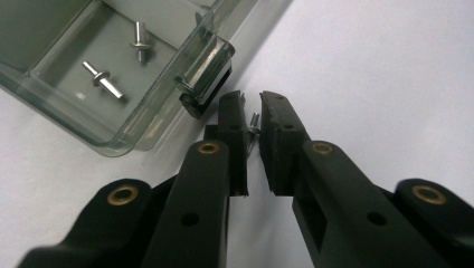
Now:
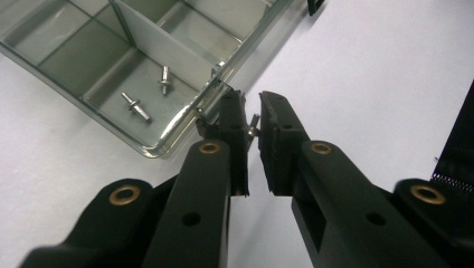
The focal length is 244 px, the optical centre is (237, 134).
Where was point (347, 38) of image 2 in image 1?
out of view
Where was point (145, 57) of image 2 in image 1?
[114, 13]
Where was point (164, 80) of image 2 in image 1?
[139, 43]
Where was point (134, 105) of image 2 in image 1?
[100, 78]
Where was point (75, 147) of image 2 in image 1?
[29, 141]
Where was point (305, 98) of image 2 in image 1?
[334, 58]
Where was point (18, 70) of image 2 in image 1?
out of view
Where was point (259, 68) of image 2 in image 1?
[270, 19]
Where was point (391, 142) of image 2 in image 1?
[453, 112]
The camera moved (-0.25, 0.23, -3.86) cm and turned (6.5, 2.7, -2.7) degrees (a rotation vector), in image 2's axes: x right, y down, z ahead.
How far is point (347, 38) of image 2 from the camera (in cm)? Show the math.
Same point in image 1: out of view, so can't triangulate
Depth by eye ≈ 18.2 cm
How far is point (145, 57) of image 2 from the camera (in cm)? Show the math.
Same point in image 1: (114, 13)
Lens distortion: small
With the camera's turn undone = (114, 13) rotated by (-6.5, -2.7, 2.7) degrees = (111, 38)
Shift in x = 111 - 145 = -34 px
Pixels from centre = 111 - 237 = -126 px
Depth = (focal length * move right - pixels from centre * move ahead) / shift = (244 * (-0.25) - (-126) * (-3.86)) / (-34) = (-61 - 486.36) / (-34) = -547.36 / (-34) = 16.1 cm
